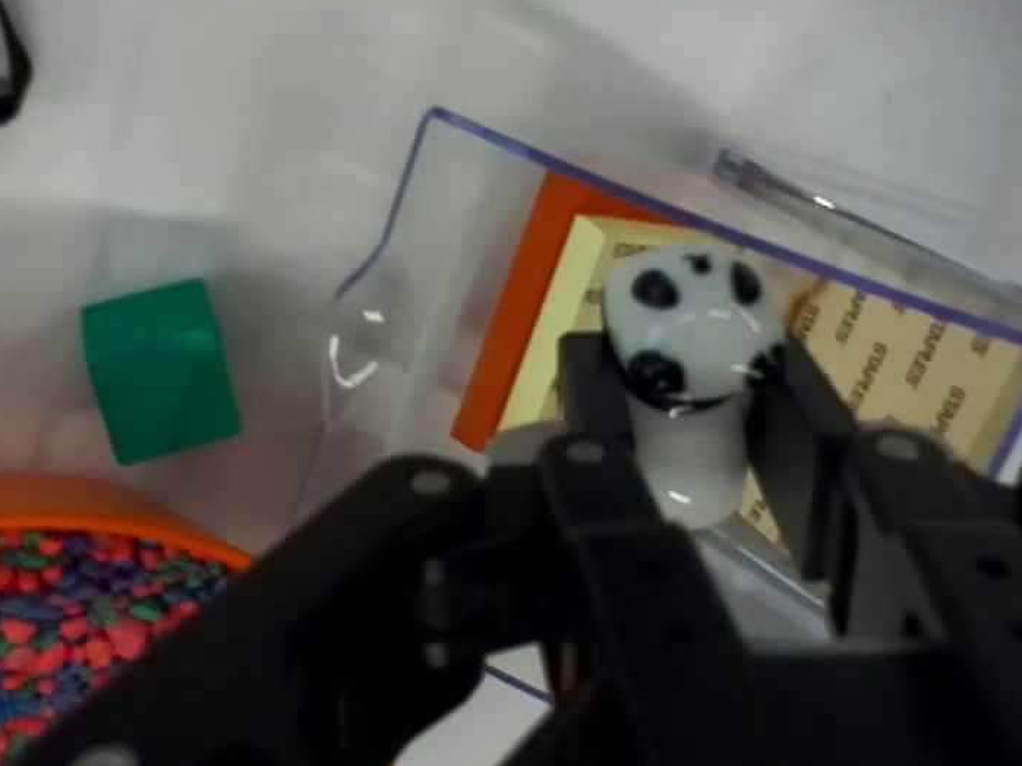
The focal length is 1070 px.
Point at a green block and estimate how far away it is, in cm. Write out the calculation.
Location: (150, 331)
Endpoints: (137, 293), (180, 448)
Size in the image = √((180 - 137)² + (448 - 293)²) = 161 px
Actual size ≈ 3.8 cm
Depth = focal length · actual size / size in the image = 1070 · 3.8 / 161 = 25.3 cm
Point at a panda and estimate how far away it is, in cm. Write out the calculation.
Location: (690, 302)
Endpoints: (677, 247), (740, 503)
Size in the image = √((740 - 677)² + (503 - 247)²) = 264 px
Actual size ≈ 4.1 cm
Depth = focal length · actual size / size in the image = 1070 · 4.1 / 264 = 16.6 cm
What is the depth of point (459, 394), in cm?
30.2
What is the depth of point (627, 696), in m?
0.081
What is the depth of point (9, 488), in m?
0.242
